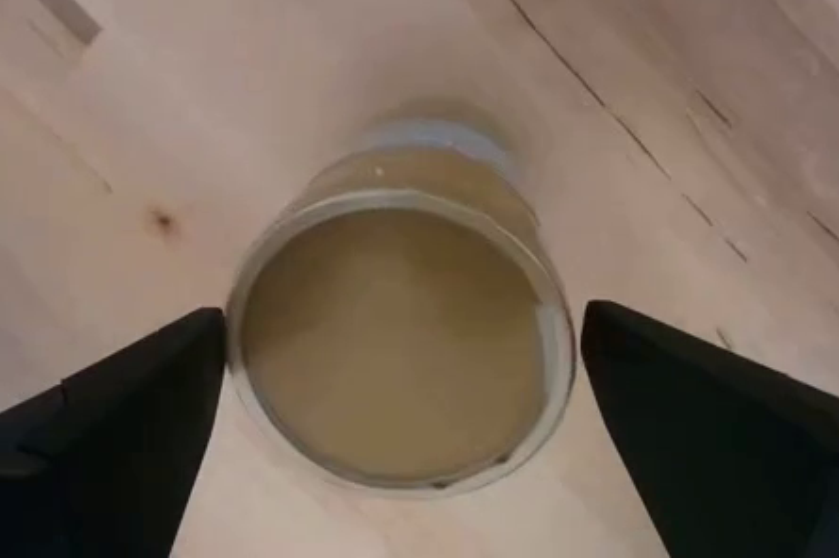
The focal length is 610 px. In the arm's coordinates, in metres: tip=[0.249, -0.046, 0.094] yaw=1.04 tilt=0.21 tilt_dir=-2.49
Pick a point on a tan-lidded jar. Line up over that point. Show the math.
Tan-lidded jar: pixel (402, 361)
Spot straight below the gripper: (416, 331)
Offset right in the image ~ -0.002 m
Offset up in the image ~ -0.005 m
Image right, in the arm's axes = (cos(yaw), sin(yaw)) = (cos(1.04), sin(1.04)) = (0.506, 0.862)
Image up, in the arm's axes = (-sin(yaw), cos(yaw)) = (-0.862, 0.506)
Move = offset right * image right + offset up * image up = -0.002 * (0.506, 0.862) + (-0.005) * (-0.862, 0.506) = (0.003, -0.004) m
Goal = tip + move = (0.249, -0.046) + (0.003, -0.004) = (0.252, -0.050) m
Length of the move = sqrt(0.003**2 + (-0.004)**2) = 0.005 m
Lined up already (within 0.02 m)? 0.005 < 0.02, so yes
